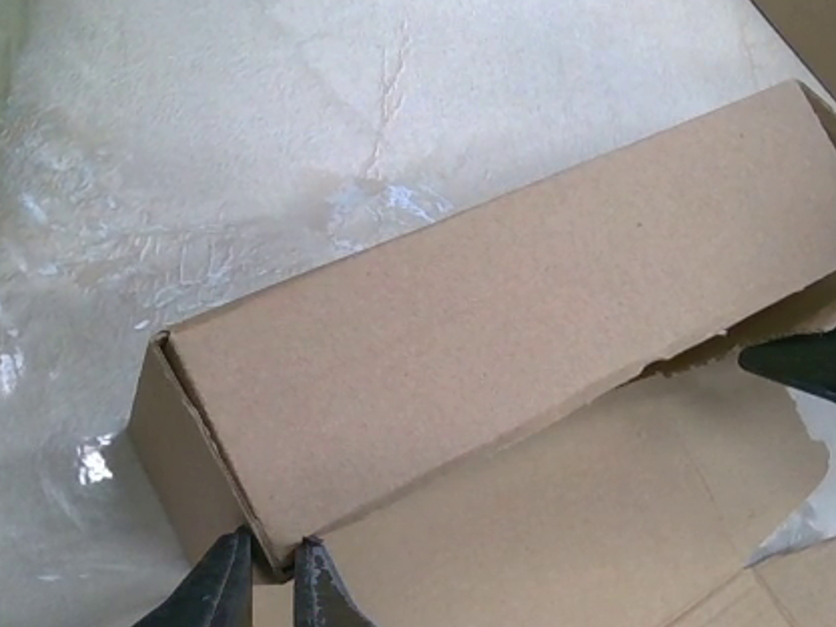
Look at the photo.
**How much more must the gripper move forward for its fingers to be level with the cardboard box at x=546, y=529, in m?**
0.065 m.

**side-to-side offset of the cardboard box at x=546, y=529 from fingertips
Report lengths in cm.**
Right by 8.5 cm.

